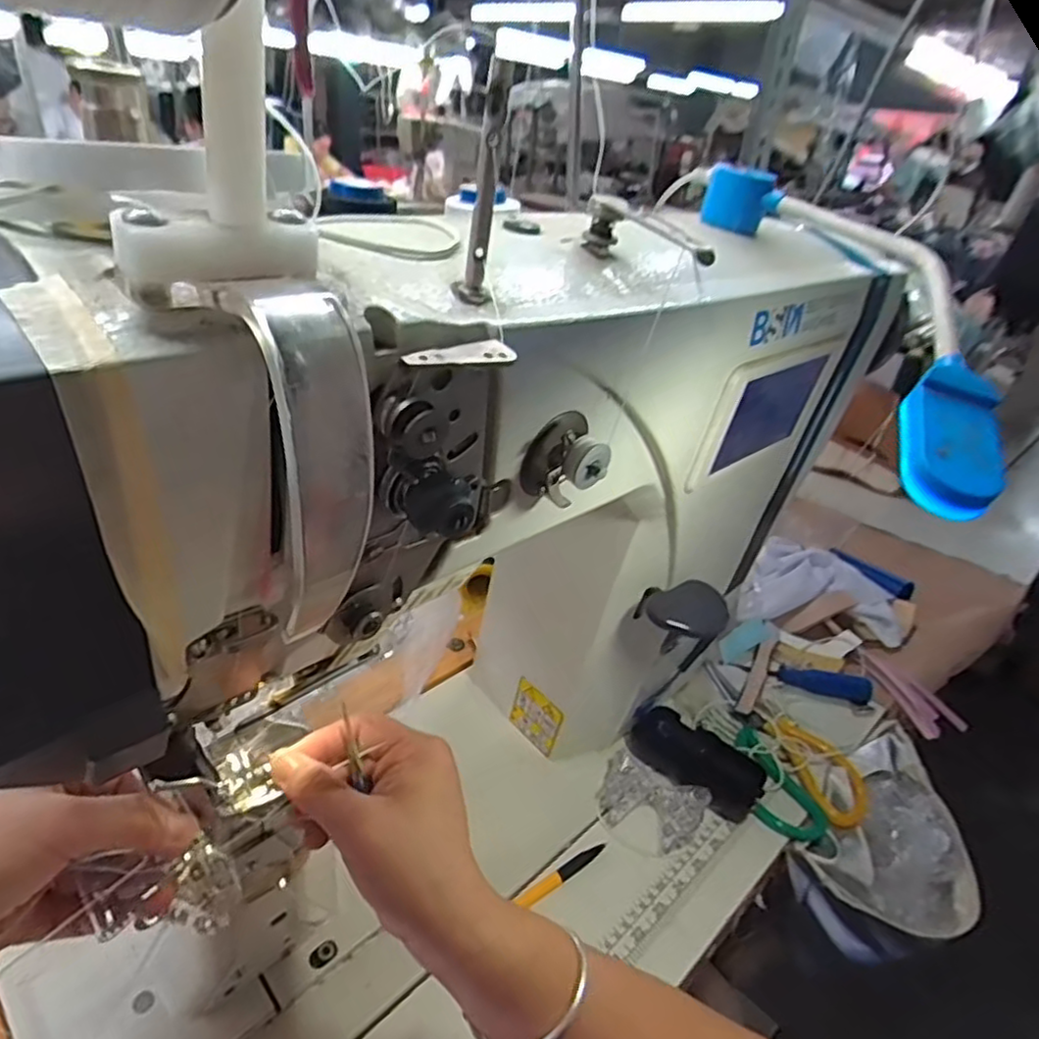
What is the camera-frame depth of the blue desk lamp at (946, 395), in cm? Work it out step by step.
Edge pixels: (717, 164), (980, 516)
Physical size across the view ≈ 19.5 cm
Size in pixels = √((980 − 717)² + (516 − 164)²) = 439 px
Focal length ≈ 680 px
Distance = focal length × physical size / size in pixels = 680 × 19.5 / 439 = 30.2 cm
